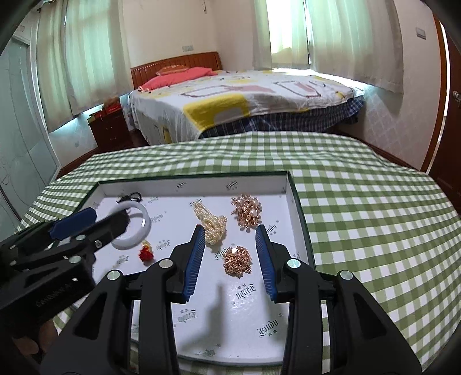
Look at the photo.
> Can you tell me if the rose-gold pearl brooch is narrow enough for a gripper that opens to 0.07 m? Return JSON.
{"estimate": true}
> Right or left: which way would the green checked cloth at 374,216 need to move to be horizontally centred in the frame? Return JSON.
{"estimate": "left"}
> What camera-frame translation would place the rose-gold pearl brooch at 247,212 exactly where the shallow white tray at 291,198 is (left/right, up/down, forward/back)? Measure in metres. Count right and down and forward as positive. Return JSON.
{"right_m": 0.054, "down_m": -0.015, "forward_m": 0.002}
